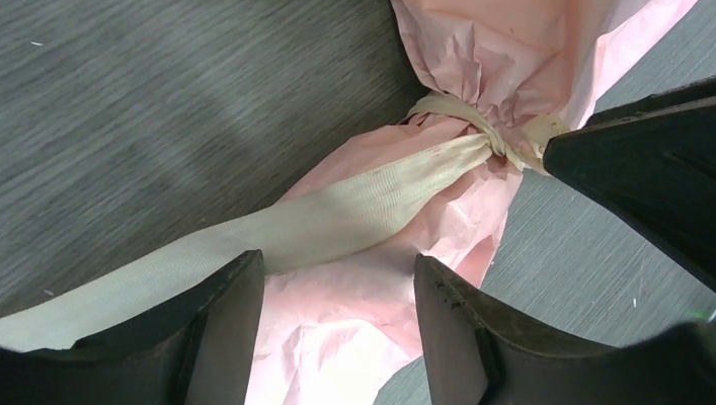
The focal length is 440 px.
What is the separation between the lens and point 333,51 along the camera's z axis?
0.199 m

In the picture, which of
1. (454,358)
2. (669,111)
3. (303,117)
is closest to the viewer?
(454,358)

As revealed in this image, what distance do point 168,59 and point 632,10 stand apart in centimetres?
17.8

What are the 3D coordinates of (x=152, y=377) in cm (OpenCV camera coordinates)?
(-3.0, 2.6, 6.3)

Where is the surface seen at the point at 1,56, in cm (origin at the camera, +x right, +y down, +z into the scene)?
(-12.0, -4.9, 14.2)

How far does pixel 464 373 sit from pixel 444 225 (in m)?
0.074

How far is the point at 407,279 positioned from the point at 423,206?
2.7 cm

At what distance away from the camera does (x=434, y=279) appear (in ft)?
0.388

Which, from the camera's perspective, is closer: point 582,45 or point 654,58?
point 582,45

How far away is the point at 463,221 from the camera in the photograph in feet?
0.528

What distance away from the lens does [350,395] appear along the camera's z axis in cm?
18.7

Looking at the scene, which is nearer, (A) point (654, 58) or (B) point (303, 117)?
(B) point (303, 117)

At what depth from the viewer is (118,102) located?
0.160 m

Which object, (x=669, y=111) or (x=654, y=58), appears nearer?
(x=669, y=111)

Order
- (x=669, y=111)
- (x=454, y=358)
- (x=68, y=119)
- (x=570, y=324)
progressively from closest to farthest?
(x=454, y=358) < (x=669, y=111) < (x=68, y=119) < (x=570, y=324)

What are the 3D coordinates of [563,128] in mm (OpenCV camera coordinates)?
(79, -28, 170)

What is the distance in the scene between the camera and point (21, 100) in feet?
0.480

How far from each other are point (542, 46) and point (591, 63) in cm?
1.9

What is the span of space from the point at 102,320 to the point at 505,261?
0.716ft

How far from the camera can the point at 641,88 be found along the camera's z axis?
317mm

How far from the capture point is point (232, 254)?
0.475 feet

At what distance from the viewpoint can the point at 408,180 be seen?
5.79 inches

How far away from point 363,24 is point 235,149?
0.084 meters
